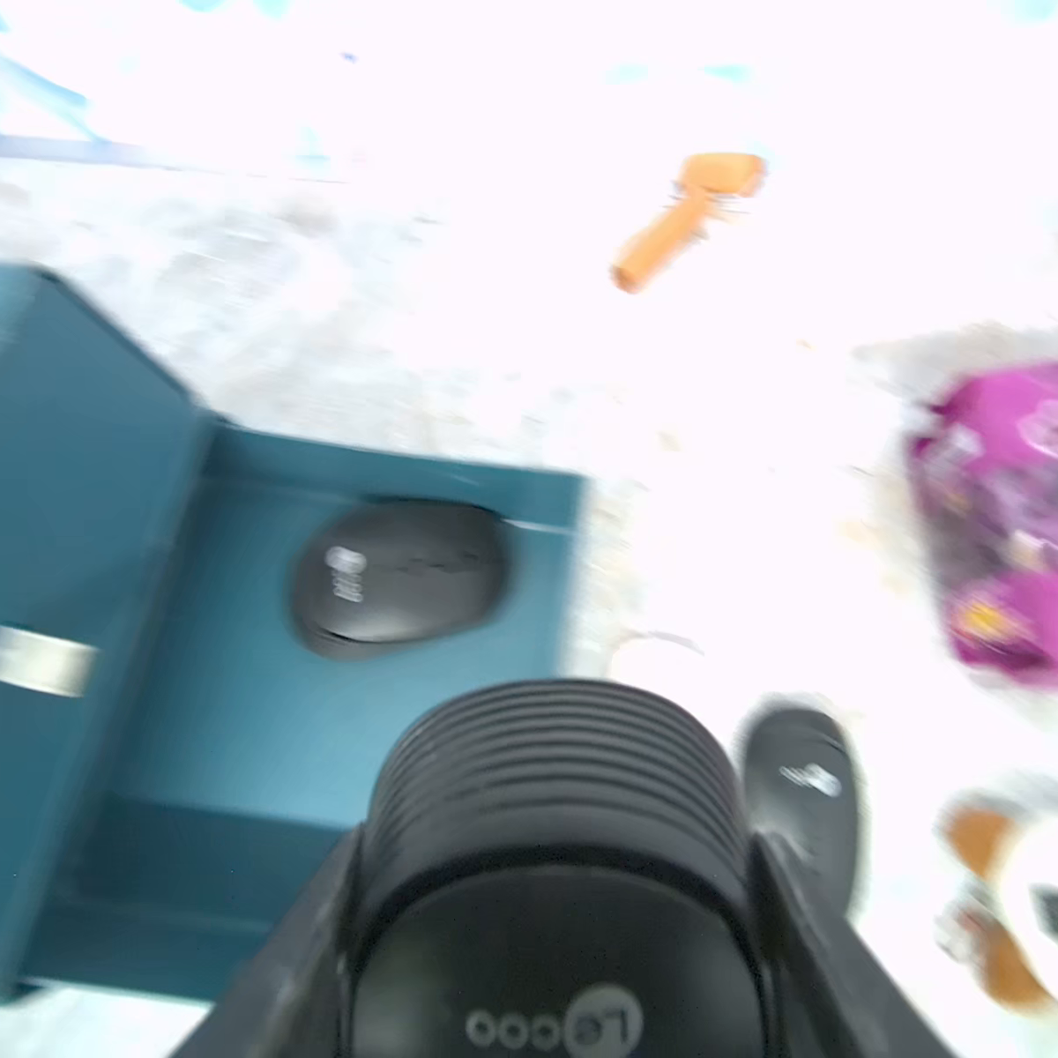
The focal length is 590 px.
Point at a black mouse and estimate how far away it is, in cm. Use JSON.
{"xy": [399, 575], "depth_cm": 26.1}
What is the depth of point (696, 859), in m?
0.069
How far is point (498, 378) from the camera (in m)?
0.406
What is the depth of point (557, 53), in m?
0.399
